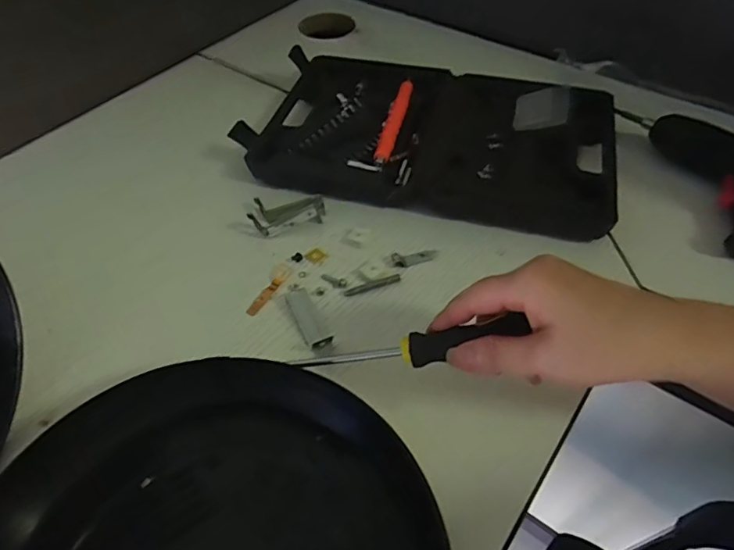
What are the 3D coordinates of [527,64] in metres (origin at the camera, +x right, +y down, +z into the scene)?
(0.203, -0.267, 0.651)

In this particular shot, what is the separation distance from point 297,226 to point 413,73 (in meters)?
0.252

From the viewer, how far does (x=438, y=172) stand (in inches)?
18.95

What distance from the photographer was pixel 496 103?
0.557m

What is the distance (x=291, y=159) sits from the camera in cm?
49.9

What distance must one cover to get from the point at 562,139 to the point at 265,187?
0.963ft

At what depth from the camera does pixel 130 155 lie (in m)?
0.525

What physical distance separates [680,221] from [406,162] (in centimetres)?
25.0

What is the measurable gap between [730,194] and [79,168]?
60.0 centimetres

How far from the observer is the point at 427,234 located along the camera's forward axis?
1.481 ft

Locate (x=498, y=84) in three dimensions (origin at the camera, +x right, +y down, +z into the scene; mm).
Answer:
(143, -208, 560)

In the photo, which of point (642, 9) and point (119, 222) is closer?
point (119, 222)

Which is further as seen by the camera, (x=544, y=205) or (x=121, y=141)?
(x=121, y=141)

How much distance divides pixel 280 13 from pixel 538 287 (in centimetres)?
69.1

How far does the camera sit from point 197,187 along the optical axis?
0.493 meters

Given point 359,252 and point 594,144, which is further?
point 594,144

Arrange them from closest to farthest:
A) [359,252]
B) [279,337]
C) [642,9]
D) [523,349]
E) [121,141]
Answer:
[523,349] < [279,337] < [359,252] < [121,141] < [642,9]

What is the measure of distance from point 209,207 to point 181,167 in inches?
2.73

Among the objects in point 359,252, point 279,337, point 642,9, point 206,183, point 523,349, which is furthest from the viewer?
point 642,9

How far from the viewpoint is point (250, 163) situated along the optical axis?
496 millimetres

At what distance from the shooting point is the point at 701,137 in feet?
1.578

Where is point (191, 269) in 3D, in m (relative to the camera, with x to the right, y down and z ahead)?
(-0.147, -0.004, 0.433)

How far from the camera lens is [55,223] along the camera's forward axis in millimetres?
438
